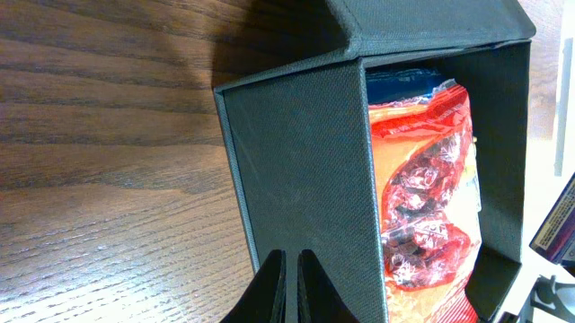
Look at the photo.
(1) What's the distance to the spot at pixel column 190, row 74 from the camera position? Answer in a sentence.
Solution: The spot at pixel column 190, row 74 is at a depth of 13.0 cm.
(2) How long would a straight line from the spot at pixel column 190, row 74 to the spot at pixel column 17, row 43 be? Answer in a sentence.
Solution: Taking depth into account, the spot at pixel column 190, row 74 and the spot at pixel column 17, row 43 are 5.7 cm apart.
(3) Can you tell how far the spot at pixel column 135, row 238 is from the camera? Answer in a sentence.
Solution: The range from the camera to the spot at pixel column 135, row 238 is 12.0 cm.
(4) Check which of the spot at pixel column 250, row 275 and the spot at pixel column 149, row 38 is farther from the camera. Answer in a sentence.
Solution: Of the spot at pixel column 250, row 275 and the spot at pixel column 149, row 38, the camera is farther from the spot at pixel column 250, row 275.
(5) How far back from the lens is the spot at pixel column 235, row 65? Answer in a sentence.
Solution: Judging by eye, the spot at pixel column 235, row 65 is 14.4 cm from the camera.
